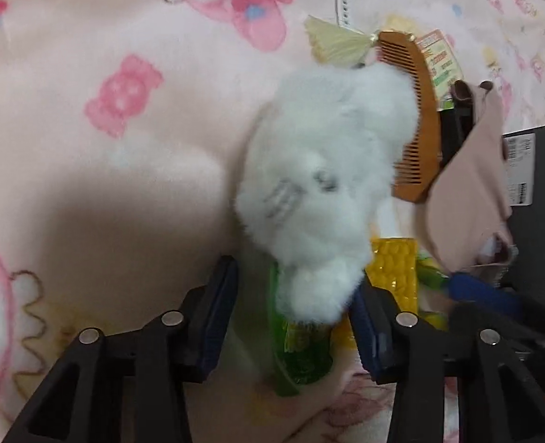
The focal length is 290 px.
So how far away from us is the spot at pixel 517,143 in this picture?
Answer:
It's about 24.1 cm away.
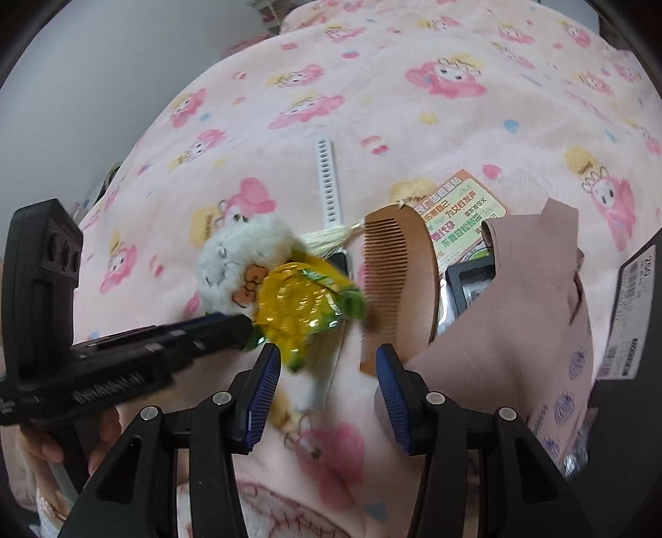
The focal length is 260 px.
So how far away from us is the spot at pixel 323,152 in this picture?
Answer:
It's about 21.1 cm away.
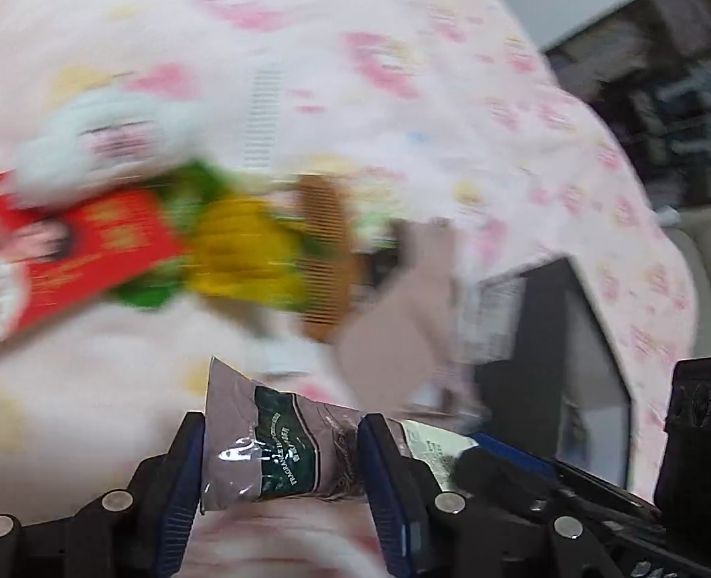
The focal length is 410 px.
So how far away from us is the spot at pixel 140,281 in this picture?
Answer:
It's about 18.2 cm away.
